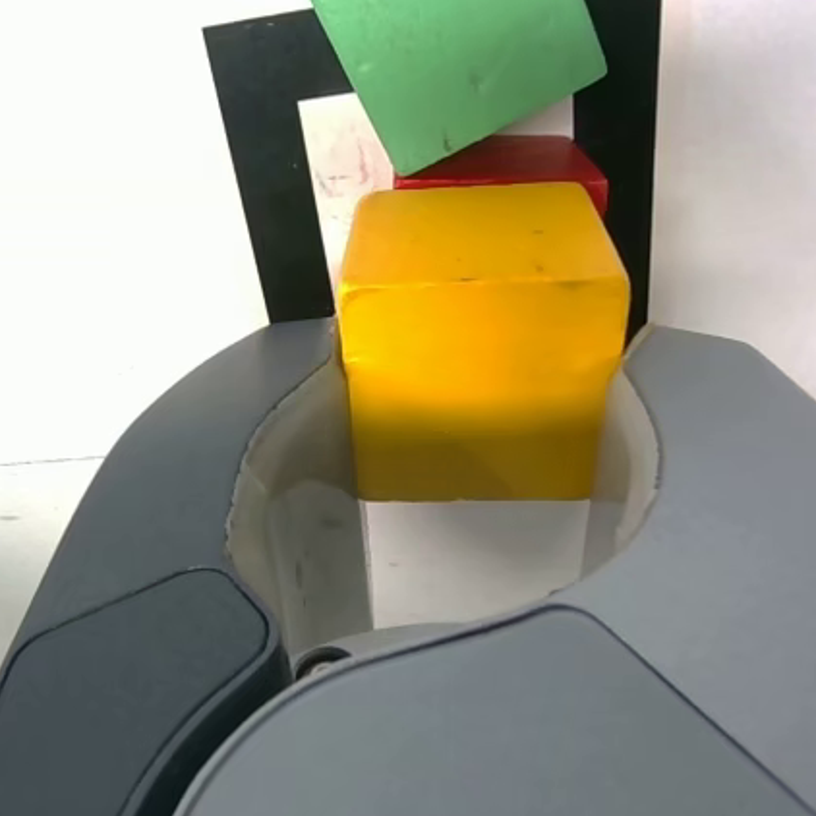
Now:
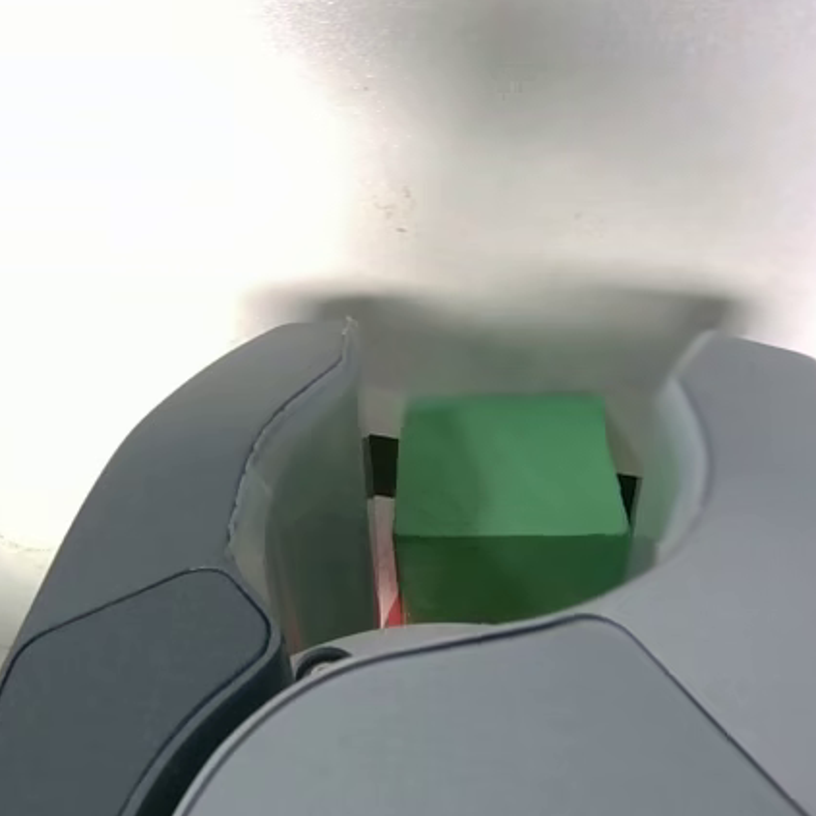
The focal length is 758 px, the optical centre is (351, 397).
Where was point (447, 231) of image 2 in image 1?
out of view
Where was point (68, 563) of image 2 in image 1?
on the gripper
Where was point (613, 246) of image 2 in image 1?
out of view
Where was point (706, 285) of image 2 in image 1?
out of view
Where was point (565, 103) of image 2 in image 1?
out of view
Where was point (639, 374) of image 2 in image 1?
out of view
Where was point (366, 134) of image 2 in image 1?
out of view
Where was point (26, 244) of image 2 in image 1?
out of view
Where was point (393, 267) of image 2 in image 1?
out of view
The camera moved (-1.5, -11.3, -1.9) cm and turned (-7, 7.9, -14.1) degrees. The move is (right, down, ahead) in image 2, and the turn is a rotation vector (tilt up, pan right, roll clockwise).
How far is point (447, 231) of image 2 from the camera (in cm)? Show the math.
In image 1: out of view, so can't triangulate
Depth by eye ≈ 13.7 cm
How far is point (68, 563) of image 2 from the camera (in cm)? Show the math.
In image 1: it moves with the camera, so can't triangulate
Depth by eye ≈ 7.9 cm
